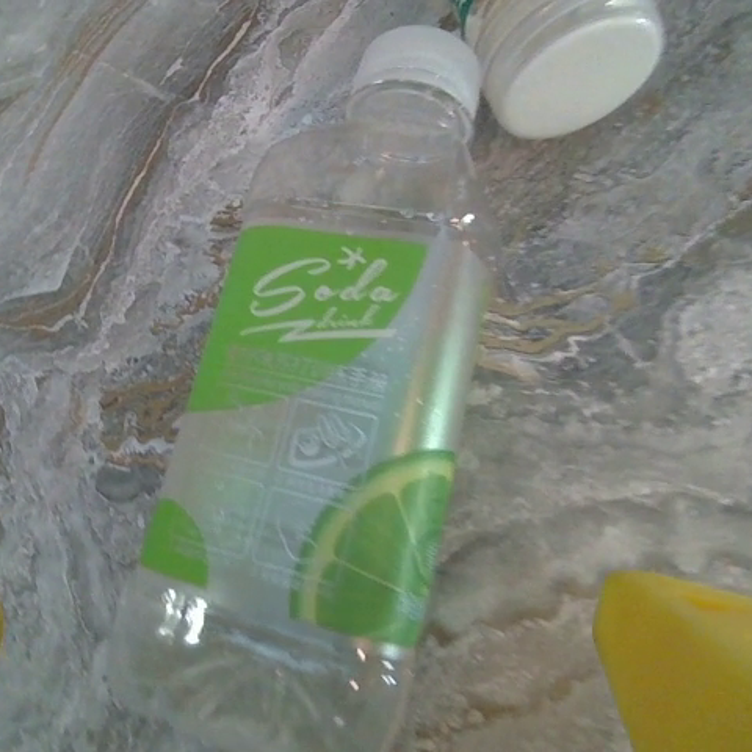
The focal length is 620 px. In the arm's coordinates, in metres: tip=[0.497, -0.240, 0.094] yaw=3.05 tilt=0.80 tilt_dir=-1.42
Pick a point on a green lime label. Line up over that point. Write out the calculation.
Green lime label: pixel (318, 455)
Going straight down, the gripper lands at: (310, 605)
Error right in the picture ≈ 0.003 m
Error up in the picture ≈ 0.025 m
Picture right, in the arm's axes = (cos(yaw), sin(yaw)) = (cos(3.05), sin(3.05)) = (-0.996, 0.091)
Picture up, in the arm's axes = (-sin(yaw), cos(yaw)) = (-0.091, -0.996)
Move = error right × picture right + error up × picture up = 0.003 × (-0.996, 0.091) + 0.025 × (-0.091, -0.996) = (-0.005, -0.025) m
New position = tip + move = (0.497, -0.240) + (-0.005, -0.025) = (0.492, -0.265) m
Distance to move = √((-0.005)² + (-0.025)²) = 0.025 m
Lined up before the move (within 0.02 m)? 0.025 ≥ 0.02, so no
